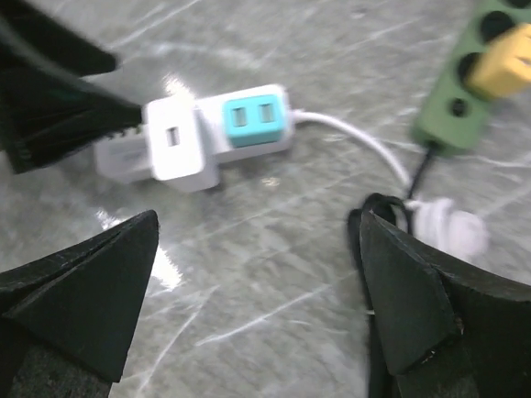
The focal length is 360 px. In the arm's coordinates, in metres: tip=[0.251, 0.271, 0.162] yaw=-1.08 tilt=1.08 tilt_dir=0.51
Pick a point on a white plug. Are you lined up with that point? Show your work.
White plug: at (180, 146)
Spot straight below the gripper: (271, 236)
Error right in the image ≈ -0.055 m
Error up in the image ≈ 0.052 m
Image right, in the arm's axes = (cos(yaw), sin(yaw)) = (cos(-1.08), sin(-1.08)) = (0.471, -0.882)
Image up, in the arm's axes = (-sin(yaw), cos(yaw)) = (0.882, 0.471)
Move = error right × image right + error up × image up = -0.055 × (0.471, -0.882) + 0.052 × (0.882, 0.471) = (0.020, 0.073) m
Target = tip + move = (0.251, 0.271) + (0.020, 0.073) = (0.271, 0.344) m
Length of the move = √(0.020² + 0.073²) = 0.076 m
Lined up (within 0.02 m)? 0.076 ≥ 0.02, so no
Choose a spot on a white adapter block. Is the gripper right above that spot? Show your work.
White adapter block: at (210, 106)
Spot straight below the gripper: (271, 236)
Error right in the image ≈ -0.048 m
Error up in the image ≈ 0.102 m
Image right, in the arm's axes = (cos(yaw), sin(yaw)) = (cos(-1.08), sin(-1.08)) = (0.471, -0.882)
Image up, in the arm's axes = (-sin(yaw), cos(yaw)) = (0.882, 0.471)
Move = error right × image right + error up × image up = -0.048 × (0.471, -0.882) + 0.102 × (0.882, 0.471) = (0.067, 0.090) m
Target = tip + move = (0.251, 0.271) + (0.067, 0.090) = (0.318, 0.361) m
Length of the move = √(0.067² + 0.090²) = 0.112 m
Lined up (within 0.02 m)? 0.112 ≥ 0.02, so no
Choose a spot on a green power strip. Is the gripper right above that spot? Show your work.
Green power strip: at (455, 114)
Spot straight below the gripper: (271, 236)
Error right in the image ≈ 0.148 m
Error up in the image ≈ 0.095 m
Image right, in the arm's axes = (cos(yaw), sin(yaw)) = (cos(-1.08), sin(-1.08)) = (0.471, -0.882)
Image up, in the arm's axes = (-sin(yaw), cos(yaw)) = (0.882, 0.471)
Move = error right × image right + error up × image up = 0.148 × (0.471, -0.882) + 0.095 × (0.882, 0.471) = (0.153, -0.086) m
Target = tip + move = (0.251, 0.271) + (0.153, -0.086) = (0.404, 0.185) m
Length of the move = √(0.153² + (-0.086)²) = 0.176 m
Lined up (within 0.02 m)? 0.176 ≥ 0.02, so no
